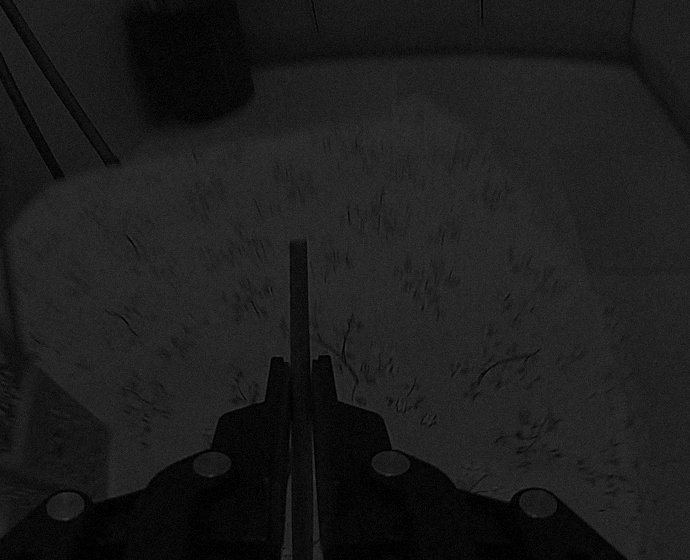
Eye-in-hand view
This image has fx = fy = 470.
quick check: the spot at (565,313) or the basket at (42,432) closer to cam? The basket at (42,432) is in front.
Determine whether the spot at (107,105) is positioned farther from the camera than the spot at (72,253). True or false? True
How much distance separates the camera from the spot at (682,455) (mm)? 458 mm, roughly.
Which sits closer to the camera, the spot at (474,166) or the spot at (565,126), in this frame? The spot at (474,166).
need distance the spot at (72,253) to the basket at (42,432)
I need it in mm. I'd say 241 mm.
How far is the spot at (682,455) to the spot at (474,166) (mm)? My estimate is 463 mm.
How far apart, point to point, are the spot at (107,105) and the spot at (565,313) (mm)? Approximately 946 mm.
